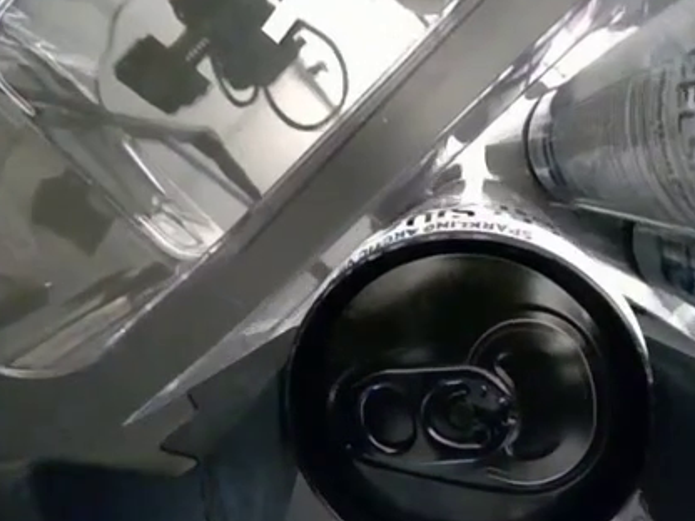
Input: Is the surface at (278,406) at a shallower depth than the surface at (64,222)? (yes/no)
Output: yes
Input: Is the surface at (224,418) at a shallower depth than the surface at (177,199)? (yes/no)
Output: yes
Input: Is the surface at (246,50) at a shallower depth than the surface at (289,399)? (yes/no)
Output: no
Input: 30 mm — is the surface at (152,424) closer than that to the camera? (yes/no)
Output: no
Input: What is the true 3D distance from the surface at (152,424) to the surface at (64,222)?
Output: approximately 223 mm
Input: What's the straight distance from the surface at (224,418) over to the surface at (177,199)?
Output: approximately 199 mm
